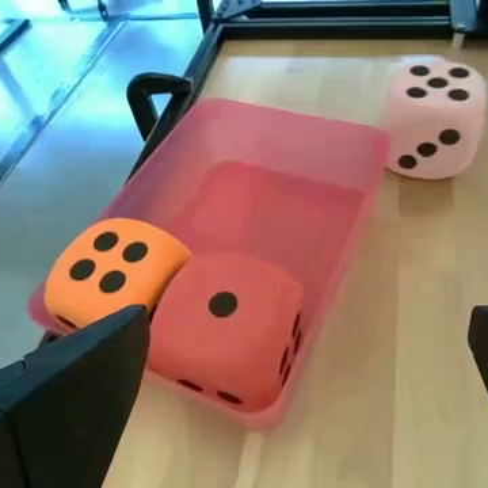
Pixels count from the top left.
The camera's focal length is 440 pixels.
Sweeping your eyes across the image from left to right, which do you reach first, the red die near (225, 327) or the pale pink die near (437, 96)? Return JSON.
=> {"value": "the red die"}
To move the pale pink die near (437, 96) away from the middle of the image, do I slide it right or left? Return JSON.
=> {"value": "right"}
